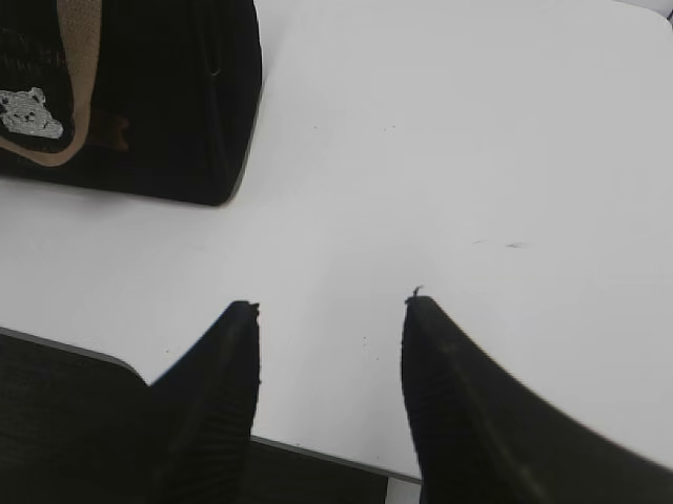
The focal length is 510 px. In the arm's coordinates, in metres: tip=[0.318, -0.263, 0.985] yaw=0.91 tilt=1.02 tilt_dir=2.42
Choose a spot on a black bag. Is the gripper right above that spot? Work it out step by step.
Black bag: pixel (158, 105)
Where the gripper would land: (293, 485)
Gap right in the picture ≈ -0.096 m
Gap up in the picture ≈ 0.210 m
Picture right, in the arm's axes = (cos(yaw), sin(yaw)) = (cos(0.91), sin(0.91)) = (0.614, 0.790)
Picture up, in the arm's axes = (-sin(yaw), cos(yaw)) = (-0.790, 0.614)
Move = gap right × picture right + gap up × picture up = -0.096 × (0.614, 0.790) + 0.210 × (-0.790, 0.614) = (-0.225, 0.053) m
New position = tip + move = (0.318, -0.263) + (-0.225, 0.053) = (0.093, -0.210) m
Length of the move = √((-0.225)² + 0.053²) = 0.231 m
Lined up (within 0.02 m)? 0.231 ≥ 0.02, so no
